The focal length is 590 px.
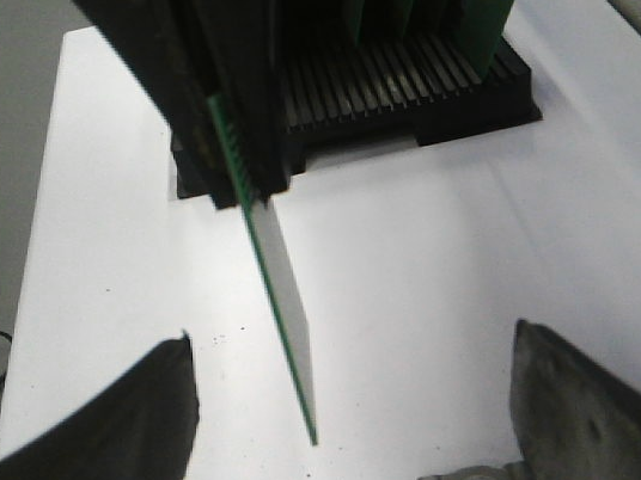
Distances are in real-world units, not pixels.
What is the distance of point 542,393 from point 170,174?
0.373 meters

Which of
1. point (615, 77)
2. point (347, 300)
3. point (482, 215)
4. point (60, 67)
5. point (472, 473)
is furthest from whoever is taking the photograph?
point (60, 67)

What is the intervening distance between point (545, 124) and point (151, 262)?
28.7 centimetres

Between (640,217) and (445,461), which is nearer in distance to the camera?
(445,461)

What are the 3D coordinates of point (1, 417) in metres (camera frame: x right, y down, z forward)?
(-0.174, 0.097, 0.336)

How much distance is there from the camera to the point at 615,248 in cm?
34.4

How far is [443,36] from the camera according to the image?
442 mm

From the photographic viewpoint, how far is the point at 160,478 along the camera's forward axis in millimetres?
99

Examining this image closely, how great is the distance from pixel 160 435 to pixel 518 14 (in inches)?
19.43

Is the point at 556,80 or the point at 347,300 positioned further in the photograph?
the point at 556,80

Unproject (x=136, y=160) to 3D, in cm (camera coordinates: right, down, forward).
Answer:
(-13.8, -6.0, 44.9)

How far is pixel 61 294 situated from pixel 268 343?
0.141 metres

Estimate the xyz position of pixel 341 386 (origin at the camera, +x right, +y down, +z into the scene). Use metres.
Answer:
(0.011, 0.078, 0.319)

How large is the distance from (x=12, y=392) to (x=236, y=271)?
139mm

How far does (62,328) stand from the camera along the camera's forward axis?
365 millimetres

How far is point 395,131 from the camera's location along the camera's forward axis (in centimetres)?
40.9

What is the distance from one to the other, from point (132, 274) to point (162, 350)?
0.291 meters

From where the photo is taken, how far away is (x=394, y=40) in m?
0.451

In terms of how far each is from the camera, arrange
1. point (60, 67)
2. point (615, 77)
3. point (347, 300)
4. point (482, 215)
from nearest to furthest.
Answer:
1. point (347, 300)
2. point (482, 215)
3. point (615, 77)
4. point (60, 67)

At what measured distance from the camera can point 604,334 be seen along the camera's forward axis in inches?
12.38

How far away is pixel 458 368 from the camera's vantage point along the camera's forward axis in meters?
0.315

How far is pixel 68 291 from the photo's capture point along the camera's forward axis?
38.1cm

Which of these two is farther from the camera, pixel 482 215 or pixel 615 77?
pixel 615 77
